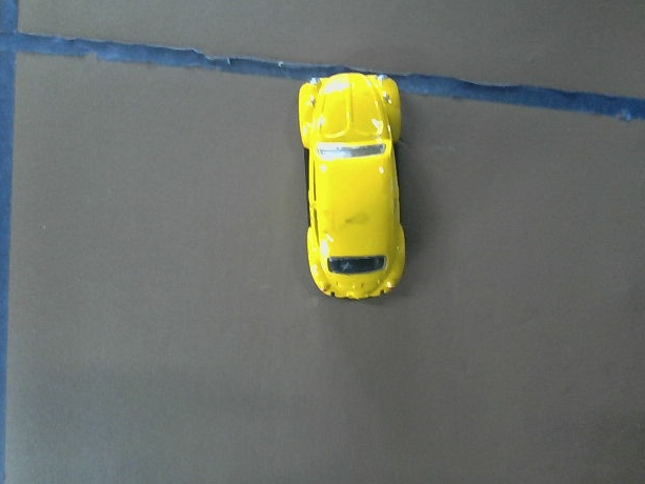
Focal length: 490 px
Q1. Let me know the depth of the point at column 195, row 133.
a. 5.5 cm
b. 11.8 cm
c. 25.1 cm
d. 53.5 cm
A1. c. 25.1 cm

Q2. Need depth of the point at column 202, row 156 from the camera.
a. 25.2 cm
b. 50.1 cm
A2. a. 25.2 cm

Q3. What's the distance to the point at column 448, row 28 from the camera position?
a. 24.1 cm
b. 42.5 cm
c. 13.6 cm
d. 75.0 cm
A3. a. 24.1 cm

